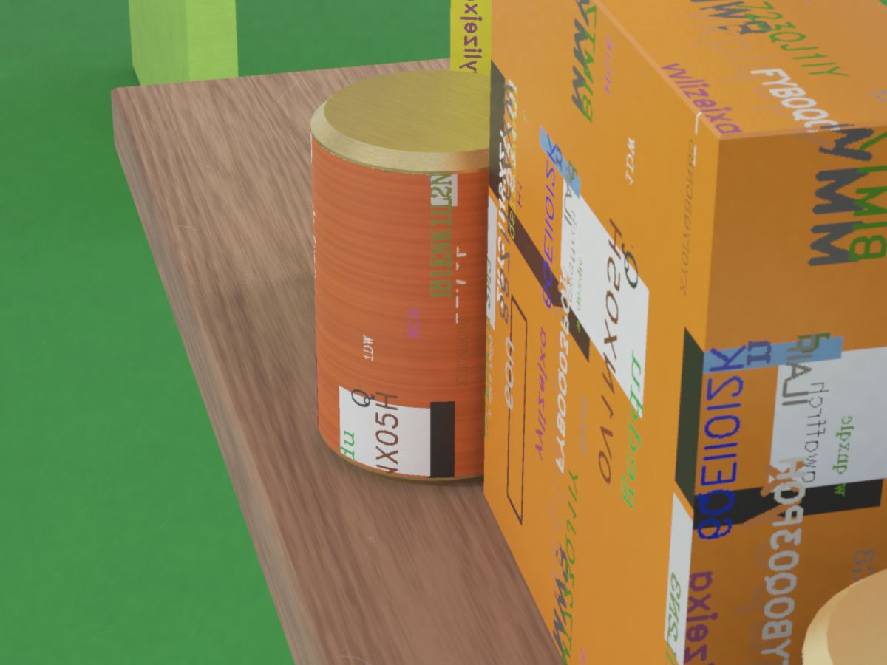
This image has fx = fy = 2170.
How far off is the can seen at 403,273 from whoever took this picture? Answer: I'd estimate 62.7 cm.
How far off is the surface at 503,216 from whoever took this picture? Answer: I'd estimate 59.7 cm.
How far off is the surface at 795,197 from whoever took this picture? Answer: I'd estimate 43.0 cm.
